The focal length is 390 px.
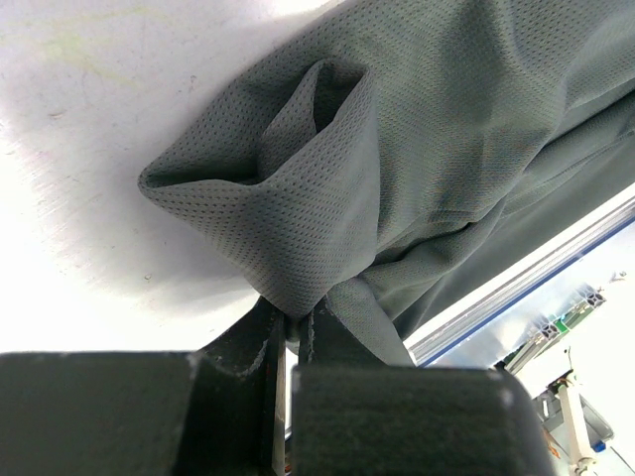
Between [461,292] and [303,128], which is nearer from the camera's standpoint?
[303,128]

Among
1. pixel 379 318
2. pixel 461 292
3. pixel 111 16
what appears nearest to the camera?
pixel 111 16

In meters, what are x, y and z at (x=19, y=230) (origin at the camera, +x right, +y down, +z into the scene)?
(-0.067, -0.002, 0.086)

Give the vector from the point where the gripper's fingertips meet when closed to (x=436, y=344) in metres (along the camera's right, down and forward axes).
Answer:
(0.125, 0.085, 0.234)

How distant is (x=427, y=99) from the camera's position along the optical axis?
11.5 centimetres

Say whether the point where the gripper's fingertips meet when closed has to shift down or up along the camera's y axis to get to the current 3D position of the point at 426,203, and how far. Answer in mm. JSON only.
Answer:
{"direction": "up", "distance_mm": 32}

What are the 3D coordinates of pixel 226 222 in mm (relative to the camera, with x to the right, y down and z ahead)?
(-21, -4, 91)

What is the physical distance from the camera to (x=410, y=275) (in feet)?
0.60

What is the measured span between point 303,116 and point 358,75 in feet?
0.06

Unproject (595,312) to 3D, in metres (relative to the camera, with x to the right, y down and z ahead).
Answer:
(0.648, 0.168, 0.889)

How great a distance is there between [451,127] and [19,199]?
4.75 inches

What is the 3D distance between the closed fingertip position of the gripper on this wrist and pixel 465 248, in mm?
85

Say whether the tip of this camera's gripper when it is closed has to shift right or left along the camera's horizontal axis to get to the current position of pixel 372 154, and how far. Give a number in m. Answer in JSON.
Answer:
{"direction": "right", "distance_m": 0.022}

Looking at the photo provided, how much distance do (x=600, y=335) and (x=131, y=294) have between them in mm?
1116

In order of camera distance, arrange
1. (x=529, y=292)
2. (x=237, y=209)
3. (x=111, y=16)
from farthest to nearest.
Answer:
(x=529, y=292) → (x=237, y=209) → (x=111, y=16)

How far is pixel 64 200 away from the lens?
86 millimetres

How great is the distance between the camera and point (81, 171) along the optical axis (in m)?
0.08

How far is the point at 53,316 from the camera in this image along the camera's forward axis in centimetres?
11.0

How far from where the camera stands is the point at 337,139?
90 mm

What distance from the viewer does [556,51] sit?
0.356 ft

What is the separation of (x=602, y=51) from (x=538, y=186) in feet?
0.25

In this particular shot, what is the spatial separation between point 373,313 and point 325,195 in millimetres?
97

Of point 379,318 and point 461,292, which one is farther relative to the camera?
point 461,292

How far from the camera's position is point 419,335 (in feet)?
1.08

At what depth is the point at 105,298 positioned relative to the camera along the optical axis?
0.12m

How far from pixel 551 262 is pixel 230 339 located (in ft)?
1.29

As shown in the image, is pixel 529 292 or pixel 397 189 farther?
pixel 529 292
